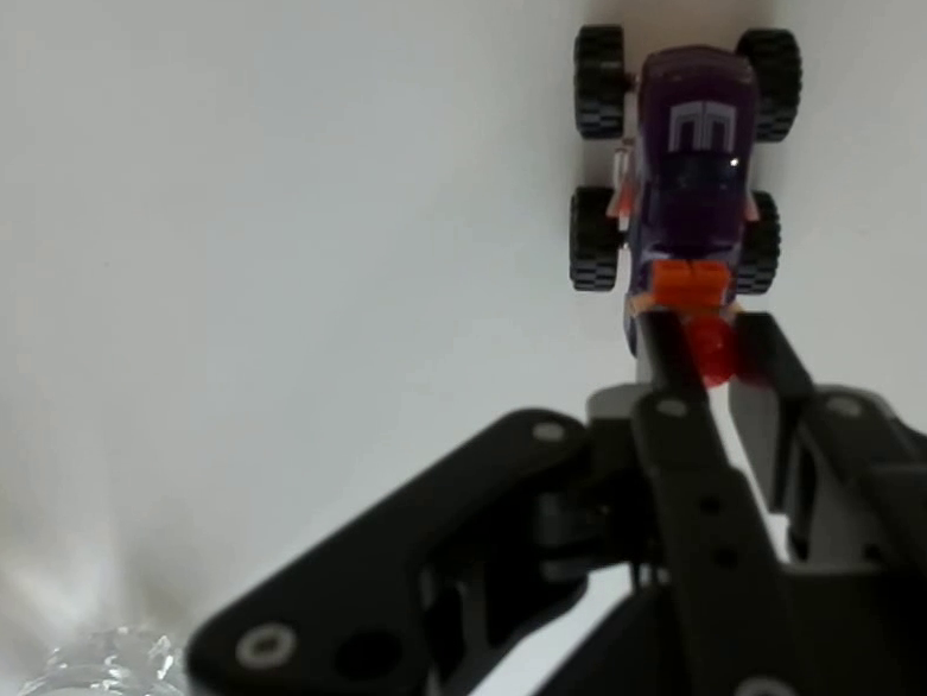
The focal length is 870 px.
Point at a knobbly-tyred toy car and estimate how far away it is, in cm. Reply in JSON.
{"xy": [683, 210], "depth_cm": 19.1}
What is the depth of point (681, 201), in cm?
19.0
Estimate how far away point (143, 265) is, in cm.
24.2
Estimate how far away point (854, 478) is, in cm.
10.7
